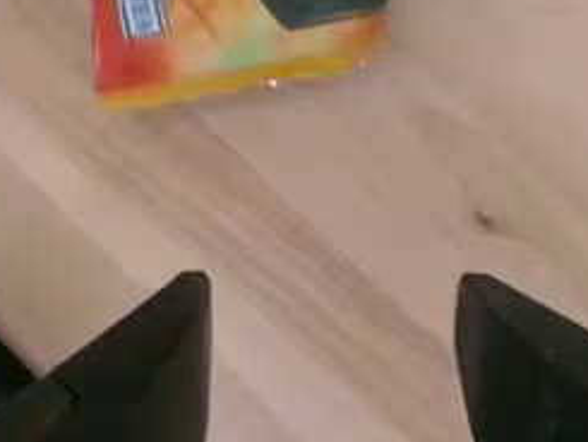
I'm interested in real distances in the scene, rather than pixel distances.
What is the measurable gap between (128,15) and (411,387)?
0.373ft

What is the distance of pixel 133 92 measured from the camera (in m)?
0.185

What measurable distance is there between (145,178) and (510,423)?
0.132 m

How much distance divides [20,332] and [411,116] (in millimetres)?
129

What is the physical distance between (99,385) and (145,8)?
12.9cm

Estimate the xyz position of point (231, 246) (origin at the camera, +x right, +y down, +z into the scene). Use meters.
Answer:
(-0.016, 0.006, 0.200)

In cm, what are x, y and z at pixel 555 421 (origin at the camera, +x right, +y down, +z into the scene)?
(2.6, 2.0, 8.0)

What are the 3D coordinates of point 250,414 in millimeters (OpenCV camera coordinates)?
(-12, 51, 210)

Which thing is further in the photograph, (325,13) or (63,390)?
(325,13)

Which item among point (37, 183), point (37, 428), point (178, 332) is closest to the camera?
point (37, 428)

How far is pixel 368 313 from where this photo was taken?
0.194 metres

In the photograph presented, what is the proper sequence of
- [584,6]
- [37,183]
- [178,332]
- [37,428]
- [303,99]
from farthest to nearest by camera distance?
1. [37,183]
2. [303,99]
3. [584,6]
4. [178,332]
5. [37,428]

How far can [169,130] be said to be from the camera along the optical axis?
0.196m

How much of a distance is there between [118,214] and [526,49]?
11.0 cm

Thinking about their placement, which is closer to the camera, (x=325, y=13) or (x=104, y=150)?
(x=325, y=13)

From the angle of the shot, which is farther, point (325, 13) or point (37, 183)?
point (37, 183)

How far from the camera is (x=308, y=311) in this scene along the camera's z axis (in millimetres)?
198

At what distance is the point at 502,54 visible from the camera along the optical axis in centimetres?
17.0

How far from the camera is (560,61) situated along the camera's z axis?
0.550ft

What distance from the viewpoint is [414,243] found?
0.611 ft

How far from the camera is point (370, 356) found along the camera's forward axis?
0.197m

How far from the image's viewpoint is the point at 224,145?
0.193m
